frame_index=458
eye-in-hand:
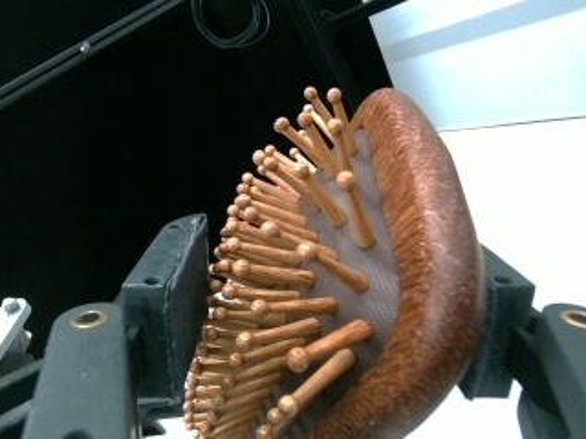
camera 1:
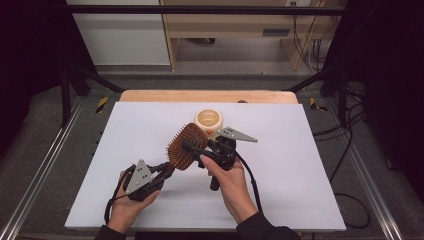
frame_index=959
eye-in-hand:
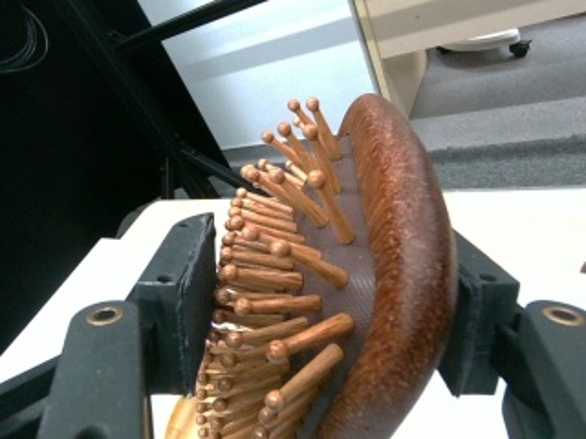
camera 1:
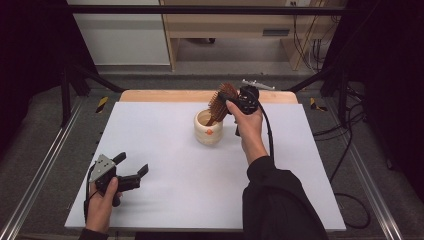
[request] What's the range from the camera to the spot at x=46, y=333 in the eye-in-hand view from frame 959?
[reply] Its depth is about 0.43 meters.
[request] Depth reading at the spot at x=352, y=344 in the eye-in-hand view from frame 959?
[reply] Around 0.08 meters.
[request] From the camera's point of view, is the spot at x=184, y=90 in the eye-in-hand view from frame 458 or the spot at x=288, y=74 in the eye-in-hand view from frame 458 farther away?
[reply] The spot at x=288, y=74 in the eye-in-hand view from frame 458 is the more distant one.
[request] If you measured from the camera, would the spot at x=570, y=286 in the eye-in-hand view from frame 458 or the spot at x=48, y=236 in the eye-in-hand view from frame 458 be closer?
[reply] That would be the spot at x=570, y=286 in the eye-in-hand view from frame 458.
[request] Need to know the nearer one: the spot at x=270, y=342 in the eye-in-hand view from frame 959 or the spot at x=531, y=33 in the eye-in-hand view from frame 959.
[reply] It looks like the spot at x=270, y=342 in the eye-in-hand view from frame 959 is nearer.
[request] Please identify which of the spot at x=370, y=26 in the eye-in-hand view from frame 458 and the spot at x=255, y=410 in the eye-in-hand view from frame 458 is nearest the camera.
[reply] The spot at x=255, y=410 in the eye-in-hand view from frame 458 is nearer the lens.
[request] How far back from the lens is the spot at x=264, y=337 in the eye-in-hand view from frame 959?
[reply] 0.09 meters.
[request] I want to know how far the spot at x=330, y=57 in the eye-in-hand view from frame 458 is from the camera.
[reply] Maybe 1.42 meters.
